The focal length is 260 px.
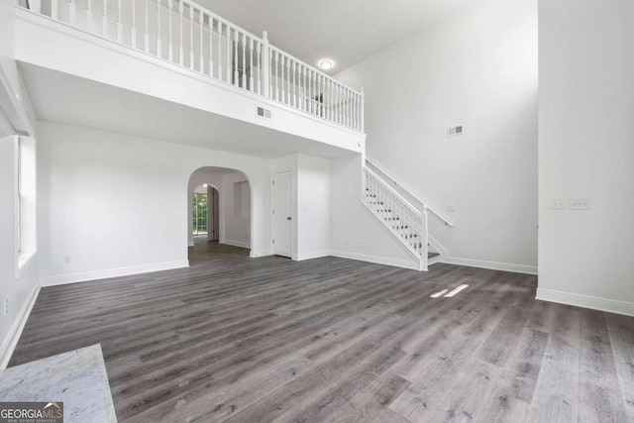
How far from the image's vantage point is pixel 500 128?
495 centimetres

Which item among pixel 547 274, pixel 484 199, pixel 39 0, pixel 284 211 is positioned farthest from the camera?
pixel 284 211

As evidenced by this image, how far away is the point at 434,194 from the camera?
19.1 feet

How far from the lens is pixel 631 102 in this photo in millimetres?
2809

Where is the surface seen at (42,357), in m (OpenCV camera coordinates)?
(-2.12, 1.12, 2.00)

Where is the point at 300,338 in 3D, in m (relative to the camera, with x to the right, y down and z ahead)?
(-0.15, 1.13, 2.31)

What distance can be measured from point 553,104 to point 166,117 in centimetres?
509

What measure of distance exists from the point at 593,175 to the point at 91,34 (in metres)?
5.66

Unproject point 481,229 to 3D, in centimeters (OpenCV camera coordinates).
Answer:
(329, 36, 518)

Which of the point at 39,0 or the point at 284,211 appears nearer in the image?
the point at 39,0

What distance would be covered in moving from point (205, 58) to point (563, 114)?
6176 mm

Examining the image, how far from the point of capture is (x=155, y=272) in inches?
183

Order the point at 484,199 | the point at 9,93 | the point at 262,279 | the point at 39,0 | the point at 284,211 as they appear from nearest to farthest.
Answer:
the point at 9,93 < the point at 39,0 < the point at 262,279 < the point at 484,199 < the point at 284,211

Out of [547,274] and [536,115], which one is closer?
[547,274]

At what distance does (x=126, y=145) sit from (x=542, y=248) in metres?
6.53

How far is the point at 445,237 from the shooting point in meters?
5.68

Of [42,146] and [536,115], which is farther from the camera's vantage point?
[536,115]

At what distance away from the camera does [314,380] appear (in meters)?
1.73

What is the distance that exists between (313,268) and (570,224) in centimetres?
378

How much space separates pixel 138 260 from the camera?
462cm

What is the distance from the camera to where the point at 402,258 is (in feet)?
17.0

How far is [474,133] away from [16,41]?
6.53m

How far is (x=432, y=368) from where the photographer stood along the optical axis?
1877 mm
